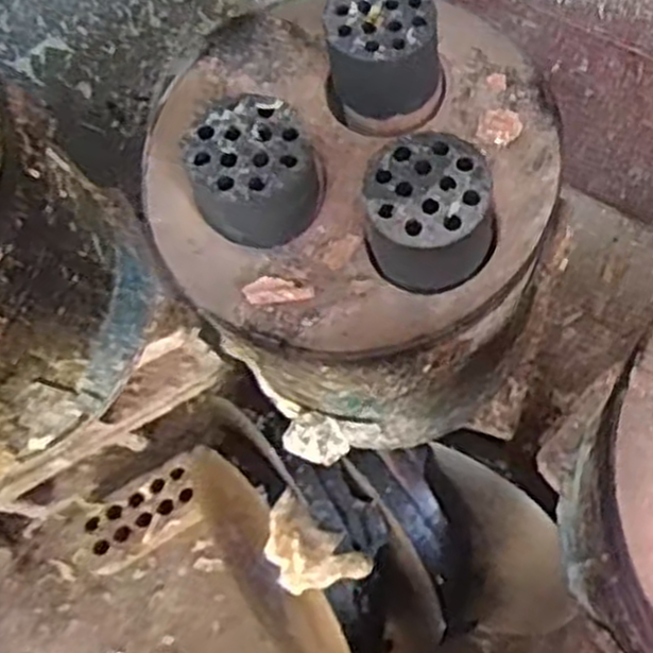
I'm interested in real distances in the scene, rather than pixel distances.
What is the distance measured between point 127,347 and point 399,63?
55.2cm

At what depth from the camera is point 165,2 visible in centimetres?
127.9

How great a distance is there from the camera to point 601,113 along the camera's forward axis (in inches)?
48.32

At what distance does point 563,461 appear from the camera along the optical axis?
1.01 m

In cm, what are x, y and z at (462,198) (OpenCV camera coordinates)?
(10.3, -9.7, 62.2)

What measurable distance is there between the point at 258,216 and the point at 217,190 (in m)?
0.04

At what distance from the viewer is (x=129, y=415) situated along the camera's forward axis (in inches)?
52.54

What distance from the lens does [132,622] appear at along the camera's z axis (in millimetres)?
1478

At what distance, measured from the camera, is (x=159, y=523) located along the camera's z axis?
56.03 inches

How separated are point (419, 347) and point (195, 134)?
24.8cm

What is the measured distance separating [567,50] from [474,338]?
1.953ft

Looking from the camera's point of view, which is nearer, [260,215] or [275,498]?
[260,215]

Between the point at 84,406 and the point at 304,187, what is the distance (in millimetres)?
473

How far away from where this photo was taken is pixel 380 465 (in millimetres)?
1059

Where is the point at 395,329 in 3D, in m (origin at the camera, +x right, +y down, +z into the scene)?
(0.058, 0.001, 0.684)

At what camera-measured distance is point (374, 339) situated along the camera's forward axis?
26.96 inches

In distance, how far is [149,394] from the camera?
4.370 feet

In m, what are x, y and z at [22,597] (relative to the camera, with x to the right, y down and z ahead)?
(-0.440, 0.388, 1.501)

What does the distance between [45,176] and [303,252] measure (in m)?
0.30
